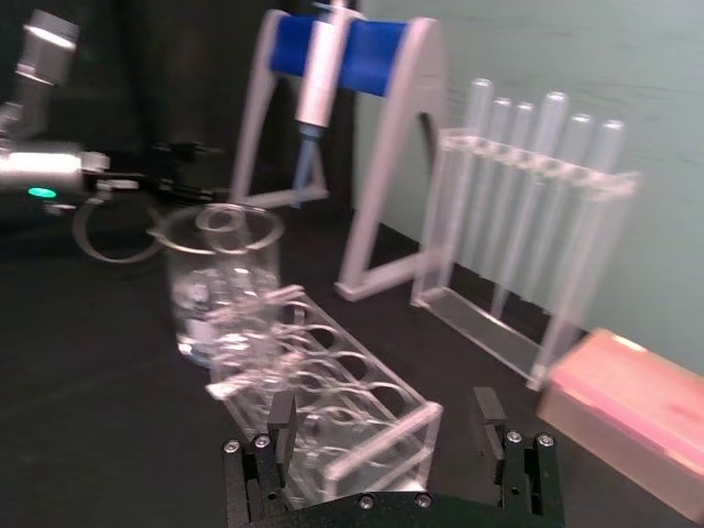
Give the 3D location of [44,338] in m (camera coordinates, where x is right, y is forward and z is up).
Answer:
(-0.282, 0.395, -0.067)

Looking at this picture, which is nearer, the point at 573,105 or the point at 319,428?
the point at 319,428

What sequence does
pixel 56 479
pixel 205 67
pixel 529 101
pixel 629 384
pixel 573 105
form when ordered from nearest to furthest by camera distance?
pixel 56 479, pixel 629 384, pixel 573 105, pixel 529 101, pixel 205 67

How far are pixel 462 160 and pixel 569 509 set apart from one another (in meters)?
0.285

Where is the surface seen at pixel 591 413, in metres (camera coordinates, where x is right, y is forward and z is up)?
(0.176, 0.315, -0.108)

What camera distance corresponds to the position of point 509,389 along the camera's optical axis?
0.375m

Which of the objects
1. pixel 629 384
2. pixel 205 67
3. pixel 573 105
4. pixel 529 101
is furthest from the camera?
pixel 205 67

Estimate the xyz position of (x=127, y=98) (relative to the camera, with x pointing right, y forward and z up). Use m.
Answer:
(-0.429, 0.823, 0.319)

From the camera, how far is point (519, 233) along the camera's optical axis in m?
0.381

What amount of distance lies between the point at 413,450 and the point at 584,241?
192 millimetres

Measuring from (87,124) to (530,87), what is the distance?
0.803m

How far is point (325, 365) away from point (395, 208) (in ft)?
2.482

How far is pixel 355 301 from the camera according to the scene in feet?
1.604

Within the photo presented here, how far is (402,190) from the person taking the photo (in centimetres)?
104.8

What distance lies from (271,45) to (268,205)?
0.762ft

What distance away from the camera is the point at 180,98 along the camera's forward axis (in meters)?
0.888

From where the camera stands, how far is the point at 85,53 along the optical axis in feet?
2.462

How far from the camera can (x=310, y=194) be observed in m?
0.745

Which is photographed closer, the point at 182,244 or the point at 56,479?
the point at 56,479

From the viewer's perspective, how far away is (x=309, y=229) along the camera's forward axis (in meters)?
0.642

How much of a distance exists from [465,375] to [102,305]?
367 millimetres

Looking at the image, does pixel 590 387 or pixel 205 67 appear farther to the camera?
pixel 205 67

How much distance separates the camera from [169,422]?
32.6 cm
